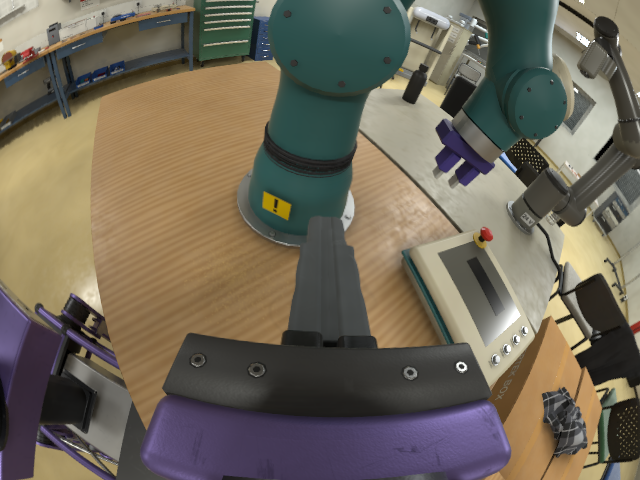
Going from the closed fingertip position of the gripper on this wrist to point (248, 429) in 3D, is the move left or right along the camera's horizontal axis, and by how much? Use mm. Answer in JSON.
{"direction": "left", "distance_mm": 18}

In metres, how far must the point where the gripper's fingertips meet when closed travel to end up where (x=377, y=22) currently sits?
0.206

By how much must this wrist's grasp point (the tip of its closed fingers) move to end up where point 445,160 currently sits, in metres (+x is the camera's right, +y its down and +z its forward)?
(0.209, -0.127, 0.214)

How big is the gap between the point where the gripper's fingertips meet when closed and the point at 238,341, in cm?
11.6

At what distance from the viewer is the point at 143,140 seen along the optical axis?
527 mm

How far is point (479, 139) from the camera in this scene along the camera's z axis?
309mm

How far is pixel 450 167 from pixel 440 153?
3.3cm

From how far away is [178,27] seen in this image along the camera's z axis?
207.9 cm

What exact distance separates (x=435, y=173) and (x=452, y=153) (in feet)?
0.191

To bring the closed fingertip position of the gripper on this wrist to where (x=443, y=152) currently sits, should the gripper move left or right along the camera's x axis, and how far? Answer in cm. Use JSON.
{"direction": "right", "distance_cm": 21.2}

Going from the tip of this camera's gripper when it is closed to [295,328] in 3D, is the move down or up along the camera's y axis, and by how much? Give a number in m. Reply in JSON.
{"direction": "down", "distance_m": 0.036}

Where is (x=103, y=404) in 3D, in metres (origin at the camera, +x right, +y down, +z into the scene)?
(-0.518, 0.394, 0.359)

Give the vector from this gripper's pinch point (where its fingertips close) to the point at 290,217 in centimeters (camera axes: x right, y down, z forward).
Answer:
(-5.3, -3.0, 25.3)

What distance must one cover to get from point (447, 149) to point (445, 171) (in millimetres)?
39

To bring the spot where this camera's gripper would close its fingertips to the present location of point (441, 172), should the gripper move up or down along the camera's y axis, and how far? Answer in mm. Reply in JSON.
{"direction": "up", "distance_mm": 112}

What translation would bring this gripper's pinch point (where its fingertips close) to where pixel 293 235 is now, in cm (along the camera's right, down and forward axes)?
(-5.1, 0.0, 28.4)

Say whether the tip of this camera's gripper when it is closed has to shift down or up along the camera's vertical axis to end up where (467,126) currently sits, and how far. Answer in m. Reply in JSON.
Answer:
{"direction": "up", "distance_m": 0.164}

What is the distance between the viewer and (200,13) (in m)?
1.826

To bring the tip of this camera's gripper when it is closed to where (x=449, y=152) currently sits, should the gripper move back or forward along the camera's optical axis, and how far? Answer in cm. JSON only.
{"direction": "forward", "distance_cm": 20.7}

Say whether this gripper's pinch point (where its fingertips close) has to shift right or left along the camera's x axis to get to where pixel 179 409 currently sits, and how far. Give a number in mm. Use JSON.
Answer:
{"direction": "left", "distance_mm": 33}
